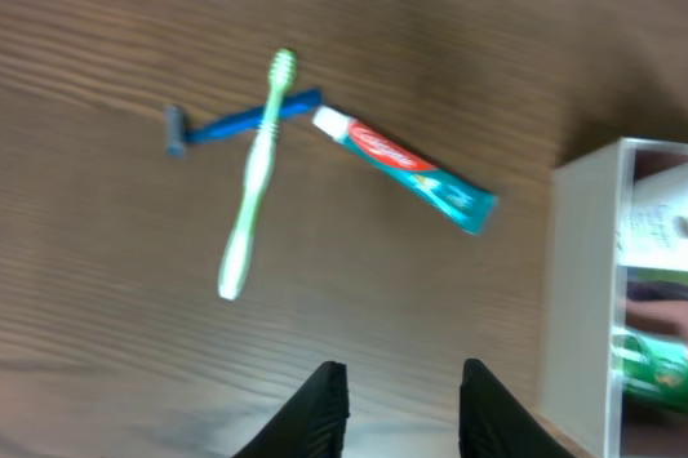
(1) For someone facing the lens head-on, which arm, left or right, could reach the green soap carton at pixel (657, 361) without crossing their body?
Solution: left
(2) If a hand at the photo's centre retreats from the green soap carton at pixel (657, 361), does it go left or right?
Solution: left
